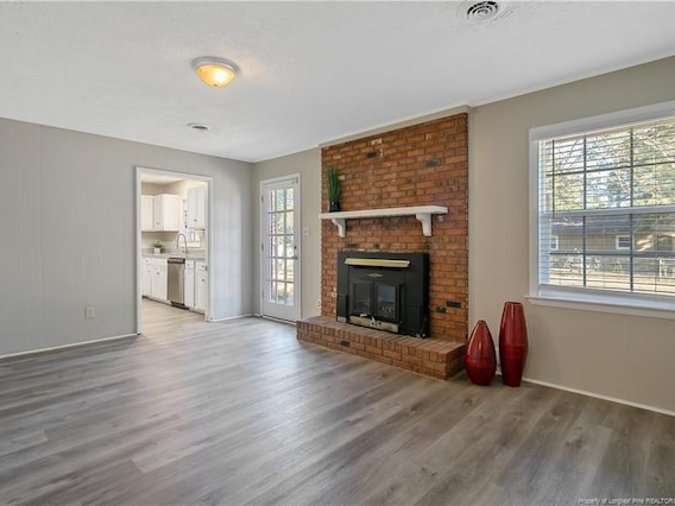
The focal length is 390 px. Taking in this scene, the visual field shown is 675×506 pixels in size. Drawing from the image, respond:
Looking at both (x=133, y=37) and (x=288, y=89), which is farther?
(x=288, y=89)

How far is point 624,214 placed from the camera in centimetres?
291

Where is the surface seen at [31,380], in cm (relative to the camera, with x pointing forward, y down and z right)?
(321, 109, -261)

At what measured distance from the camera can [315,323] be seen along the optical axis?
453 cm

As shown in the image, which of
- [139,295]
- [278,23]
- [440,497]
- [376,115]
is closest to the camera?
[440,497]

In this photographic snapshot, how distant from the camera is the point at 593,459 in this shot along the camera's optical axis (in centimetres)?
217

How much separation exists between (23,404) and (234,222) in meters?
3.65

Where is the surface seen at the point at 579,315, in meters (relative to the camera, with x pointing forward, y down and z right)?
(3.09, 0.49, 1.89)

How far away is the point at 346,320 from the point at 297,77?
107 inches

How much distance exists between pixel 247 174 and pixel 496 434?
5.02m

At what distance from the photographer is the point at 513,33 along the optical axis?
95.7 inches

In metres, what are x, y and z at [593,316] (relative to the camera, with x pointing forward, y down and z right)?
(3.02, 0.49, 1.96)

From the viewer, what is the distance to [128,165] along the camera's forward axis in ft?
15.5

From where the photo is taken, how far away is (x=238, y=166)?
235 inches

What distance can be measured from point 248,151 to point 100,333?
300 centimetres

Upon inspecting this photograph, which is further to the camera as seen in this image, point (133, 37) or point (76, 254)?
point (76, 254)

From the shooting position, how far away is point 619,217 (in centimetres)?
295

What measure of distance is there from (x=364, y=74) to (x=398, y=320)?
2.38m

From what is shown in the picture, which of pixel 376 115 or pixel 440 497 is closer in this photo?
pixel 440 497

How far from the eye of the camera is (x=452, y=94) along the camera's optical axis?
340 centimetres

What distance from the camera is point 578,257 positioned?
10.3 feet

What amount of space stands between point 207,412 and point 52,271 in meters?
2.82

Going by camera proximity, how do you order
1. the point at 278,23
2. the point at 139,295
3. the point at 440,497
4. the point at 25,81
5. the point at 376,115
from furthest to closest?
the point at 139,295
the point at 376,115
the point at 25,81
the point at 278,23
the point at 440,497
